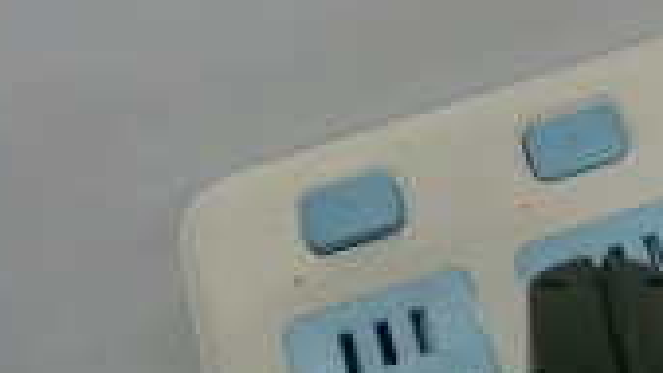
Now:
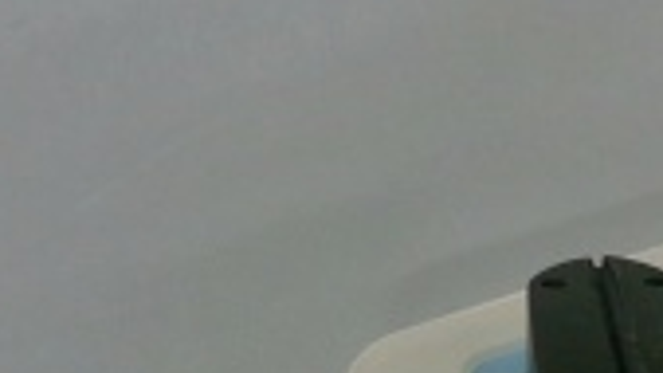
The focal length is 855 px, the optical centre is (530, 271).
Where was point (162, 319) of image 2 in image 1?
[32, 206]
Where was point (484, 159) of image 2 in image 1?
[343, 63]
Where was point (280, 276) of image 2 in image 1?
[148, 166]
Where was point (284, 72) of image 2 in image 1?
out of view
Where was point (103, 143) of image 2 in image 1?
out of view
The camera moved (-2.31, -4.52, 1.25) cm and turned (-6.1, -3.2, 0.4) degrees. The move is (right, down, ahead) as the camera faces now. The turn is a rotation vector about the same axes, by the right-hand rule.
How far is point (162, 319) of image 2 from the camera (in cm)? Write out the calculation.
Match in image 1: (32, 206)
Lens distortion: small
Without the rotation = (32, 206) rotated by (6.1, 3.2, -0.4) degrees = (87, 120)
Shift in y = 120 - 319 = -199 px
Pixels from centre = 120 - 271 = -151 px
Depth = (focal length · move down - pixels from centre · move ahead) / shift = (855 · (-4.52) - (-151) · 1.25) / (-199) = (-3864.6 - (-188.75)) / (-199) = -3675.85 / (-199) = 18.5 cm
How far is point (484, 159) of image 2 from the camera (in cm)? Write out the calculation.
Match in image 1: (343, 63)
Lens distortion: small
Without the rotation = (343, 63) rotated by (6.1, 3.2, -0.4) degrees = (386, -32)
Shift in y = -32 - 159 = -191 px
Pixels from centre = -32 - 271 = -303 px
Depth = (focal length · move down - pixels from centre · move ahead) / shift = (855 · (-4.52) - (-303) · 1.25) / (-191) = (-3864.6 - (-378.75)) / (-191) = -3485.85 / (-191) = 18.3 cm
